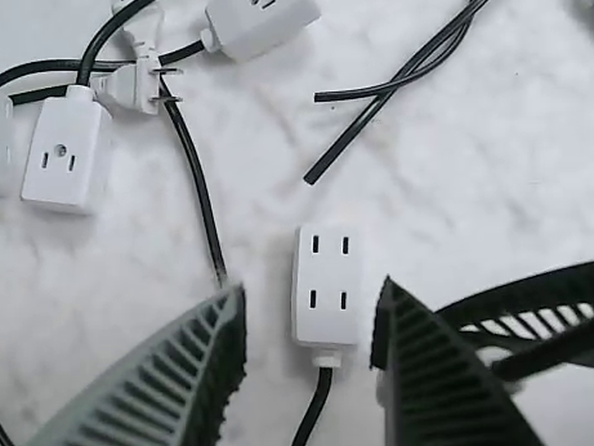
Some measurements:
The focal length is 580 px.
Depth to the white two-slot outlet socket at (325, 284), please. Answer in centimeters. Looks like 23 centimeters.
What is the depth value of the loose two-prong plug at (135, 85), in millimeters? It's about 257 millimeters away.
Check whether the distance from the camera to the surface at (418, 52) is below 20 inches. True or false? True
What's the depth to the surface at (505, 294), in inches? The camera is 5 inches from the surface at (505, 294).
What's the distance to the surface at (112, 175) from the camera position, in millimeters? Looks like 268 millimeters.
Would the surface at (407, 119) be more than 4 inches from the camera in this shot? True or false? True
